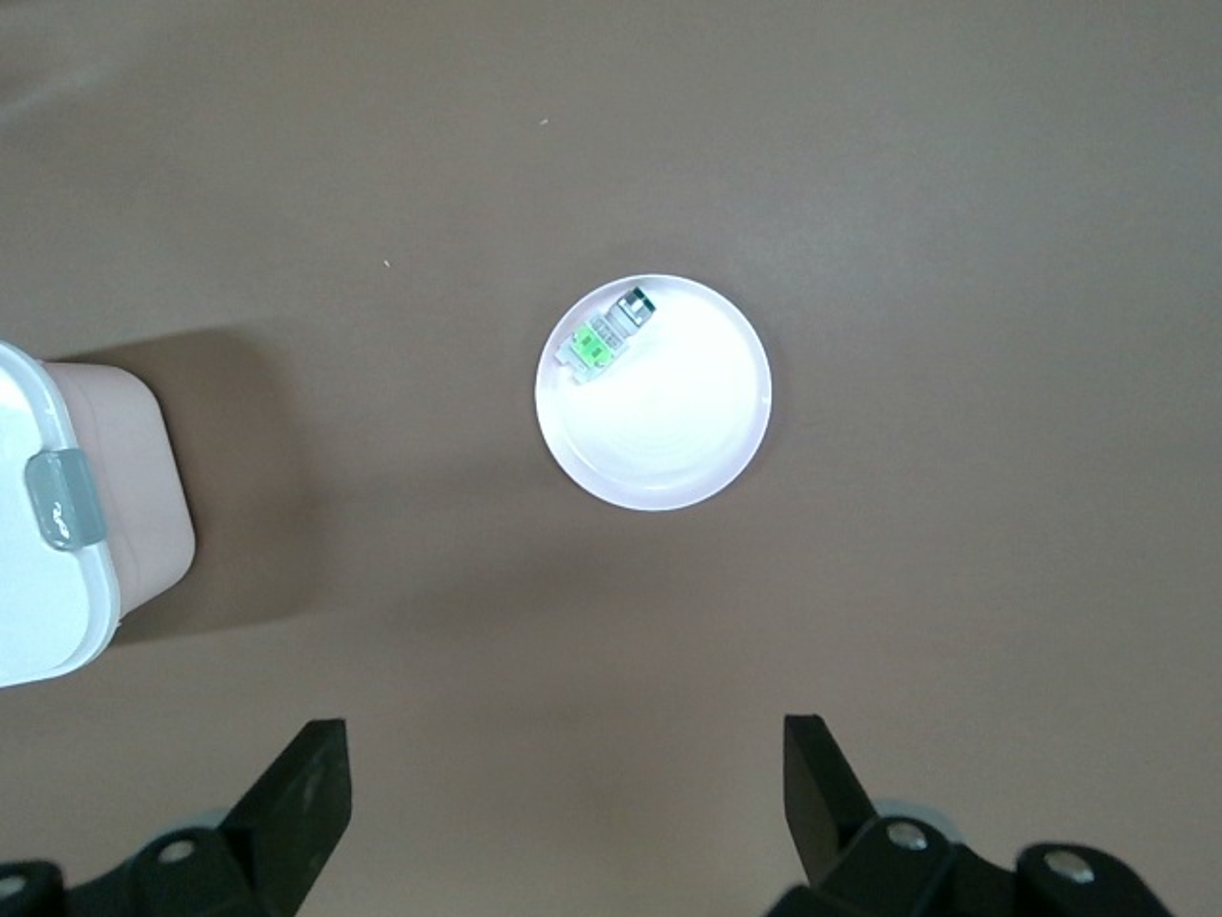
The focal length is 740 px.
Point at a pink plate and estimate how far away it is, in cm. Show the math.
Location: (669, 430)
Opposite edges: (535, 393), (772, 393)
Apparent span = 772 - 535 = 237 px
True span ≈ 18.6 cm
Depth = focal length × true span / apparent span = 740 × 18.6 / 237 = 58.1 cm
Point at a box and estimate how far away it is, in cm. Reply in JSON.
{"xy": [58, 575], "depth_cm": 49.1}
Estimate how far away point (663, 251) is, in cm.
57.9
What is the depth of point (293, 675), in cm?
65.9
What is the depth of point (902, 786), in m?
0.633
